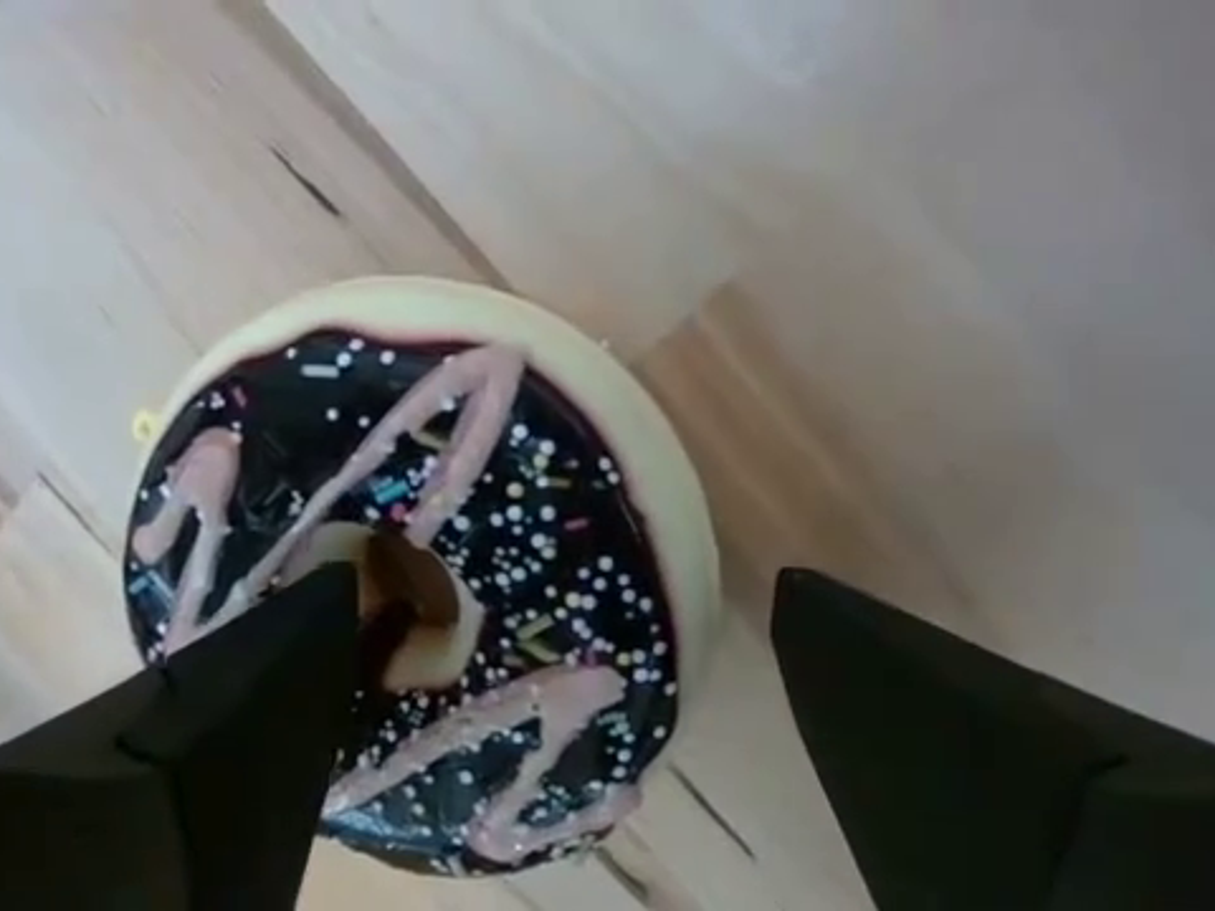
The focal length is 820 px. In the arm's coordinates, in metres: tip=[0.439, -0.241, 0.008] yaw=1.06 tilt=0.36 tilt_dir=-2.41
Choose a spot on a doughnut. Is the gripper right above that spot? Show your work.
Doughnut: pixel (408, 433)
Going straight down, the gripper lands at: (570, 599)
Offset right in the picture ~ -0.014 m
Offset up in the picture ~ 0.025 m
Picture right, in the arm's axes = (cos(yaw), sin(yaw)) = (cos(1.06), sin(1.06)) = (0.489, 0.872)
Picture up, in the arm's axes = (-sin(yaw), cos(yaw)) = (-0.872, 0.489)
Move = offset right * picture right + offset up * picture up = -0.014 * (0.489, 0.872) + 0.025 * (-0.872, 0.489) = (-0.029, 0.000) m
Goal = tip + move = (0.439, -0.241) + (-0.029, 0.000) = (0.410, -0.241) m
Length of the move = sqrt((-0.029)**2 + 0.000**2) = 0.029 m
Lined up (within 0.02 m)? 0.029 >= 0.02, so no
